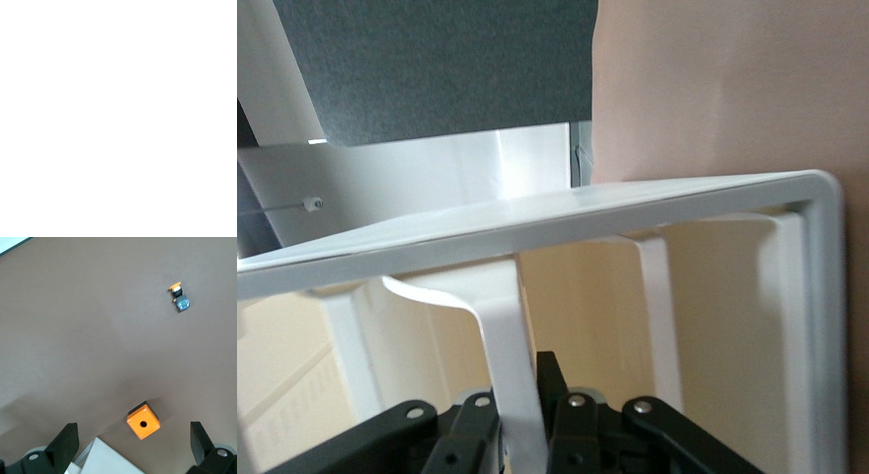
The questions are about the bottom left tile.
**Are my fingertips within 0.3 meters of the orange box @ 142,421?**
No.

